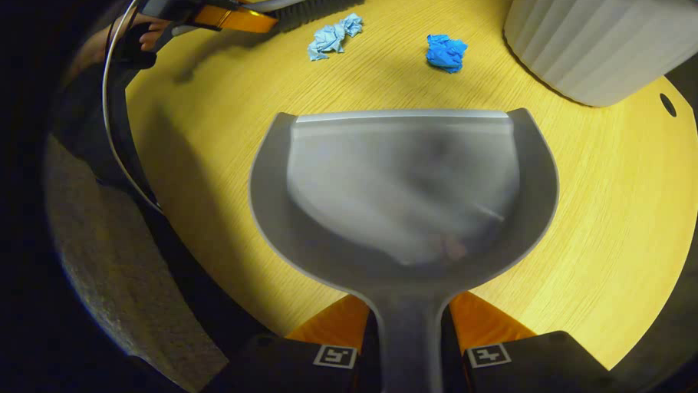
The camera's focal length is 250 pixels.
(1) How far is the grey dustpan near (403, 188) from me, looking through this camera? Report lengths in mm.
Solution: 167 millimeters
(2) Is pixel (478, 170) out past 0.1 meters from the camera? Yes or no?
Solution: yes
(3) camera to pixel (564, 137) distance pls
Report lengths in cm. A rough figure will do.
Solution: 16 centimeters
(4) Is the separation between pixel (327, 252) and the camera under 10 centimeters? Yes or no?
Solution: no
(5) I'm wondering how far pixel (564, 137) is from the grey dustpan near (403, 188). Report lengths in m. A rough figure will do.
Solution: 0.18 meters
